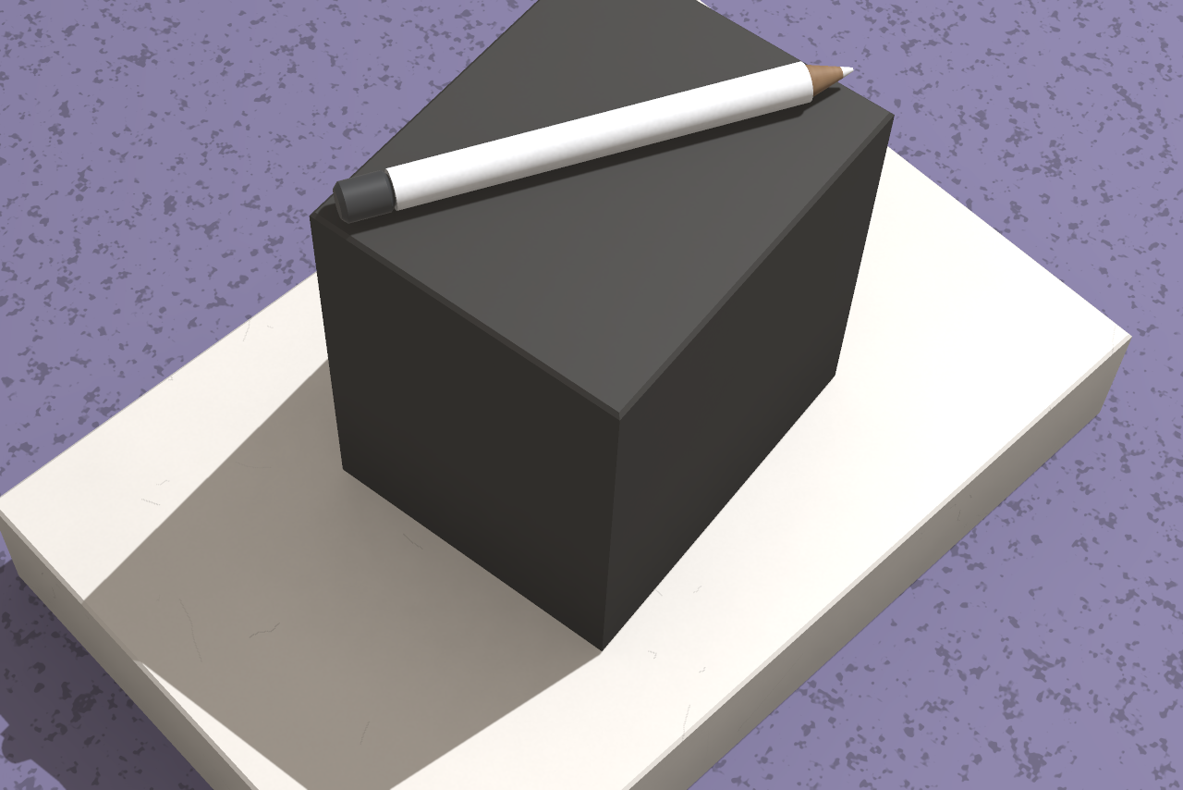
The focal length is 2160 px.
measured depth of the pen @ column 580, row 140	38.9 cm
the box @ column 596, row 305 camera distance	37.8 cm
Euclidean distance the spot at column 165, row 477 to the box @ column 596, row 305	12.9 cm
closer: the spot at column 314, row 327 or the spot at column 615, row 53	the spot at column 615, row 53
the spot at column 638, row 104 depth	39.4 cm
